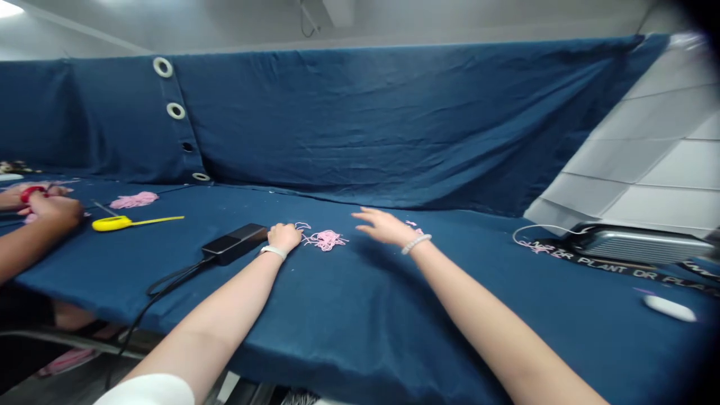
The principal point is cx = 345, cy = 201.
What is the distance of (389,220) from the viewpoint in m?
0.348

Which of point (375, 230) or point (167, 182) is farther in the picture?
point (167, 182)

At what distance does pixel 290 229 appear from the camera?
46.8cm

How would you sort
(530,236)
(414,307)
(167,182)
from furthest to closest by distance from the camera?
(167,182)
(530,236)
(414,307)

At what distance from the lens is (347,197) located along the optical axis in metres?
0.786

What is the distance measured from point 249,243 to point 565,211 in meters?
0.951

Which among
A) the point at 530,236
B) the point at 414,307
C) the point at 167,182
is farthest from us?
the point at 167,182

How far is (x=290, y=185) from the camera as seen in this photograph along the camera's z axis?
0.942m

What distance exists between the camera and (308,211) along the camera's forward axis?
0.664 meters

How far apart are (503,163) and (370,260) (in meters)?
0.644

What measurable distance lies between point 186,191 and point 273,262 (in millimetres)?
811

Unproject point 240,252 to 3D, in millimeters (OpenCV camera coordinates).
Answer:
(-230, 147, 387)

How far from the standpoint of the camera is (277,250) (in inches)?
14.52

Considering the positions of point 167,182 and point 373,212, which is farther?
point 167,182

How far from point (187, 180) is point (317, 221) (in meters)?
0.803

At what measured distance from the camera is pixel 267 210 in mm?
660

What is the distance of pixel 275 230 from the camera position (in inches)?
18.21

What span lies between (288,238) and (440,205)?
0.608 metres

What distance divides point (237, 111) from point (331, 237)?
2.373 ft

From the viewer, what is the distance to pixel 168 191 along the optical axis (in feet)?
2.652

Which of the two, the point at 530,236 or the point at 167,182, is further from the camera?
the point at 167,182

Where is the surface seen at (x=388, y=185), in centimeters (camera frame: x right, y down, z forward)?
(17.5, -9.4, 73.4)

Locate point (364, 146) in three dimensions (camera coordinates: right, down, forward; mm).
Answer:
(70, -276, 660)
